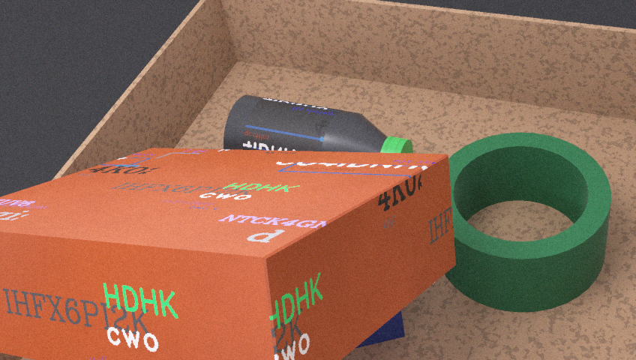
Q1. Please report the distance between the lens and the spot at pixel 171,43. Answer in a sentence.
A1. The range from the camera to the spot at pixel 171,43 is 25.1 inches.

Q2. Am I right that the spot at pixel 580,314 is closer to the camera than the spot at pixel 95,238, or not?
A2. nope

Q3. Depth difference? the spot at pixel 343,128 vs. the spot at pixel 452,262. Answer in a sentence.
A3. The distance from the camera to the spot at pixel 343,128 minus the distance to the spot at pixel 452,262 comes out to 4.8 inches.

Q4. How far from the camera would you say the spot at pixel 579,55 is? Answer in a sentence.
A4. The depth of the spot at pixel 579,55 is 23.4 inches.

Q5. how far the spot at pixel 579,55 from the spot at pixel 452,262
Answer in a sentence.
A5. The distance separating the spot at pixel 579,55 and the spot at pixel 452,262 is roughly 8.5 inches.

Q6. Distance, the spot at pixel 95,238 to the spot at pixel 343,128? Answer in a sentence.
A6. The estimated distance from the spot at pixel 343,128 to the spot at pixel 95,238 is 9.7 inches.

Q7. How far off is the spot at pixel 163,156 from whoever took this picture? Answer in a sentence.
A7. Measured from the camera, the spot at pixel 163,156 is 20.3 inches away.

